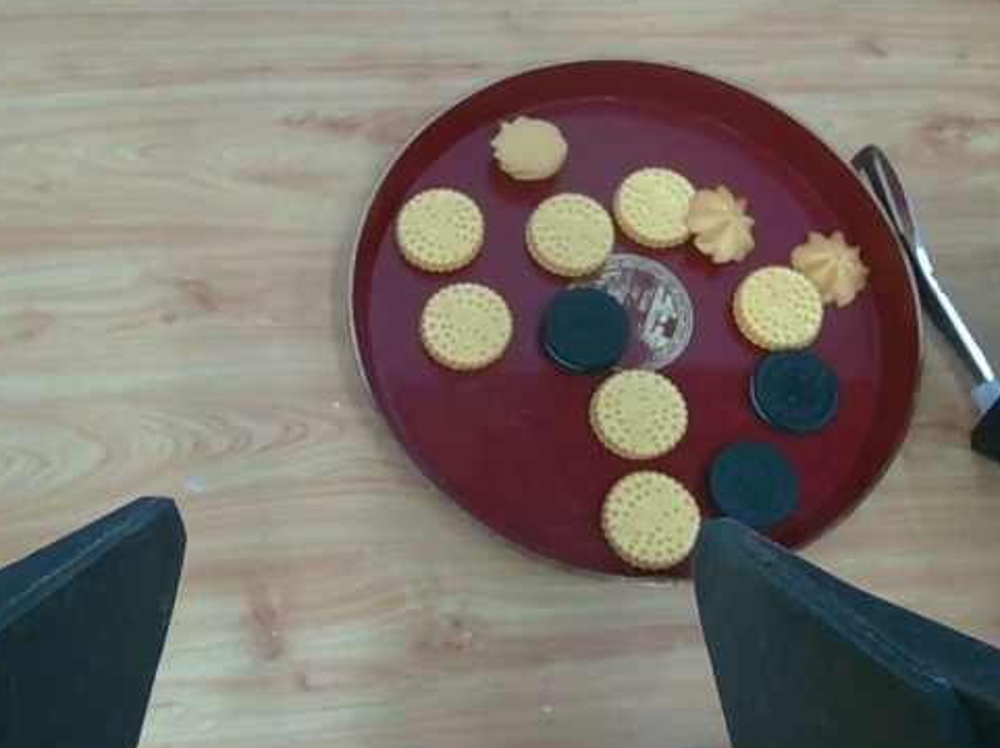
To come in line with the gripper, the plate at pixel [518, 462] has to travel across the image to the left.
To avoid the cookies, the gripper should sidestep left.
